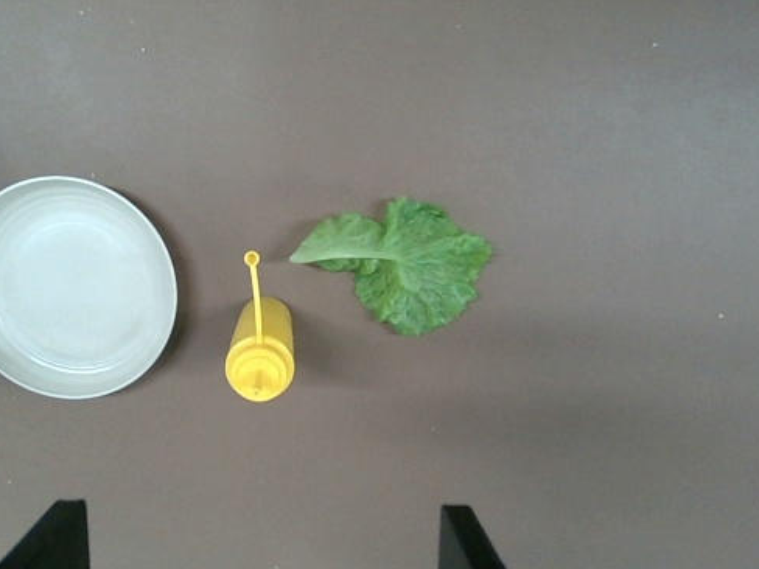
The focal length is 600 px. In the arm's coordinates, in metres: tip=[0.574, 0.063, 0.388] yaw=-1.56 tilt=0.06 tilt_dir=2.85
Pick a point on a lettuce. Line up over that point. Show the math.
Lettuce: at (414, 261)
Spot straight below the gripper: (299, 292)
Offset right in the image ≈ 0.100 m
Offset up in the image ≈ 0.028 m
Image right, in the arm's axes = (cos(yaw), sin(yaw)) = (cos(-1.56), sin(-1.56)) = (0.011, -1.000)
Image up, in the arm's axes = (-sin(yaw), cos(yaw)) = (1.000, 0.011)
Move = offset right * image right + offset up * image up = 0.100 * (0.011, -1.000) + 0.028 * (1.000, 0.011) = (0.029, -0.100) m
Goal = tip + move = (0.574, 0.063) + (0.029, -0.100) = (0.603, -0.037) m
Length of the move = sqrt(0.029^2 + (-0.100)^2) = 0.104 m
Lined up to begin with (within 0.02 m)? 0.104 >= 0.02, so no
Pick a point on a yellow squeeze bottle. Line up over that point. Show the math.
Yellow squeeze bottle: at (262, 350)
Spot straight below the gripper: (299, 292)
Offset right in the image ≈ -0.023 m
Offset up in the image ≈ -0.016 m
Image right, in the arm's axes = (cos(yaw), sin(yaw)) = (cos(-1.56), sin(-1.56)) = (0.011, -1.000)
Image up, in the arm's axes = (-sin(yaw), cos(yaw)) = (1.000, 0.011)
Move = offset right * image right + offset up * image up = -0.023 * (0.011, -1.000) + (-0.016) * (1.000, 0.011) = (-0.016, 0.023) m
Goal = tip + move = (0.574, 0.063) + (-0.016, 0.023) = (0.558, 0.086) m
Length of the move = sqrt((-0.016)^2 + 0.023^2) = 0.028 m
Lined up to begin with (within 0.02 m)? 0.028 >= 0.02, so no
